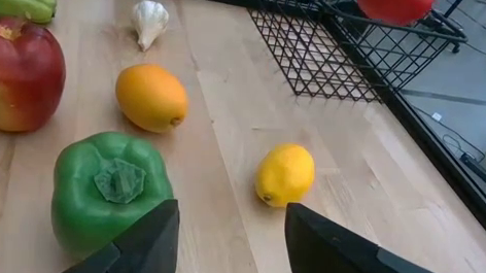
Someone says the green pepper @ [112, 184] is nearer to the camera than the lemon @ [286, 169]. Are they right?
Answer: Yes.
Moving straight from the camera at a steady speed, which of the lemon @ [286, 169] or the green pepper @ [112, 184] would be reached sooner?
Answer: The green pepper.
Sweeping your eyes across this photo in one direction, from which side, left or right, should you start so that the lemon @ [286, 169] is seen before the green pepper @ [112, 184]?
Answer: Right.
Which side of the lemon @ [286, 169], left or right from the camera's view, can a gripper come in from sideways with no risk of bumping the green pepper @ [112, 184]?
Answer: Right.
